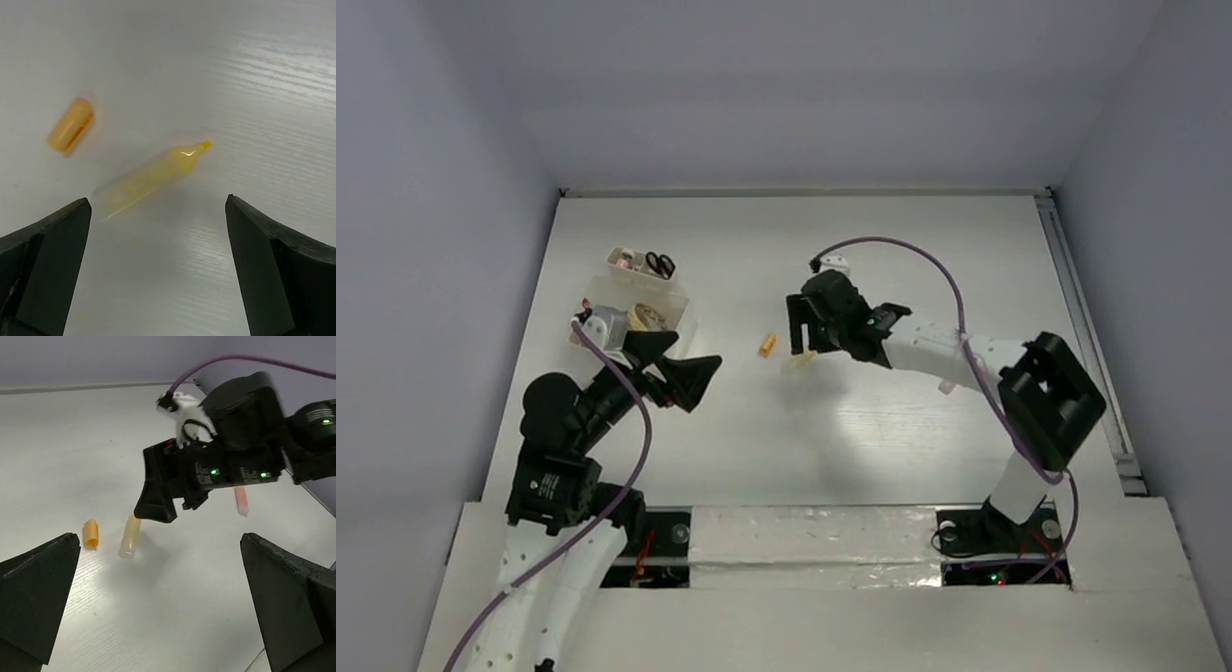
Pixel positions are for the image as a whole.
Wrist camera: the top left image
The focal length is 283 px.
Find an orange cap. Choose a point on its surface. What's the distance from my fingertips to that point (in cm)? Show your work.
Where the fingertips would meet: pixel (157, 204), depth ≈ 14.9 cm
Orange cap: pixel (70, 124), depth ≈ 20.2 cm
Ahead = object depth - fingertip depth = 20.2 - 14.9 = 5.3 cm
Right of the fingertips ≈ -6.4 cm
Down from the fingertips ≈ -5.0 cm
Distance = sqrt(ahead^2 + right^2 + down^2) = sqrt(5.3^2 + (-6.4)^2 + (-5.0)^2) = 9.7 cm
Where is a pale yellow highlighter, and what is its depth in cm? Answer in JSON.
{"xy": [151, 176], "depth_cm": 20.8}
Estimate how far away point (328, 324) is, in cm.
6.0
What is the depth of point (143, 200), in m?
0.220
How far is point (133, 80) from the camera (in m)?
0.210
